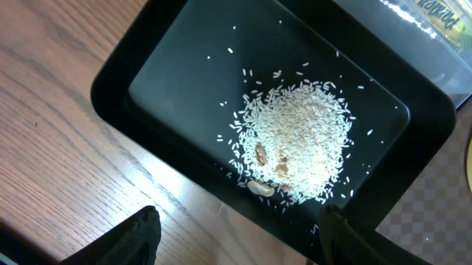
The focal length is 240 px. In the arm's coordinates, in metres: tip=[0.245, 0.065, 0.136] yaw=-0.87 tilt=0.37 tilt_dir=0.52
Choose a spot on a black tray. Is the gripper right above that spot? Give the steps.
Black tray: at (158, 96)
Spot straight below the gripper: (226, 153)
Gap right in the image ≈ -0.066 m
Gap up in the image ≈ 0.055 m
Image right, in the arm's axes = (cos(yaw), sin(yaw)) = (cos(-0.87), sin(-0.87)) = (0.645, -0.764)
Image up, in the arm's axes = (-sin(yaw), cos(yaw)) = (0.764, 0.645)
Move = gap right · image right + gap up · image up = -0.066 · (0.645, -0.764) + 0.055 · (0.764, 0.645) = (-0.001, 0.086) m
Goal = tip + move = (0.245, 0.065) + (-0.001, 0.086) = (0.244, 0.151) m
Length of the move = √((-0.001)² + 0.086²) = 0.086 m
Lined up (within 0.02 m)? 0.086 ≥ 0.02, so no
